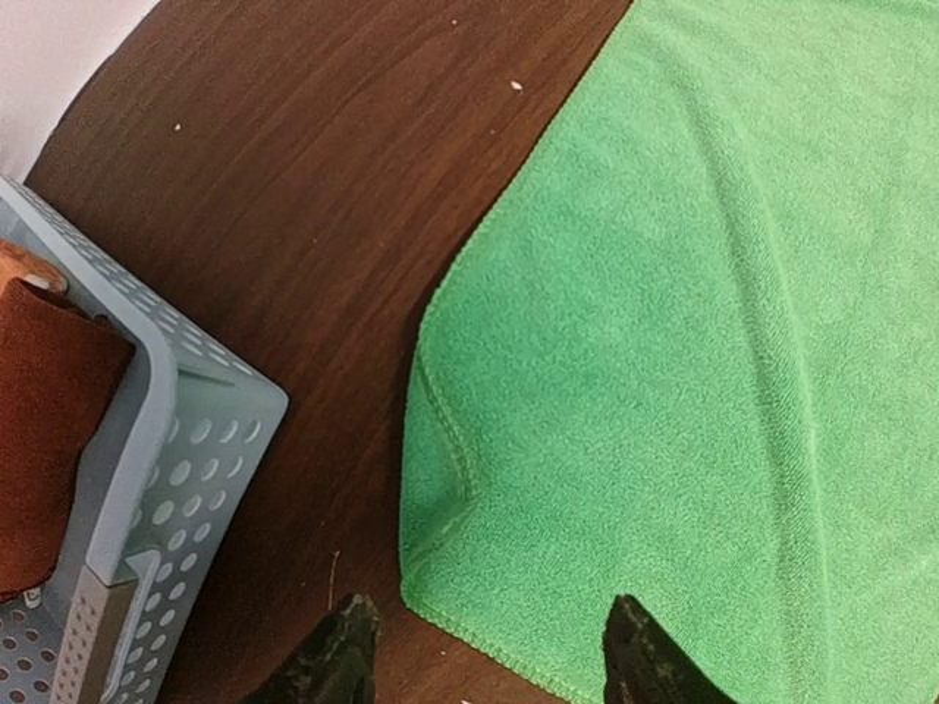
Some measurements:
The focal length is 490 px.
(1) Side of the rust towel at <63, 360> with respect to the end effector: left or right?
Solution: left
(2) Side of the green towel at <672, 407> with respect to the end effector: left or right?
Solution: right
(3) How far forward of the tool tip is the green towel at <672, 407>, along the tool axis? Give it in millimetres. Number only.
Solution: 82
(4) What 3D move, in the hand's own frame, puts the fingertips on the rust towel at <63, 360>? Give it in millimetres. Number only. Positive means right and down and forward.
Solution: (-167, -28, 70)
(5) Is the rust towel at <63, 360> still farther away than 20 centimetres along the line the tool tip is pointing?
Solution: No.
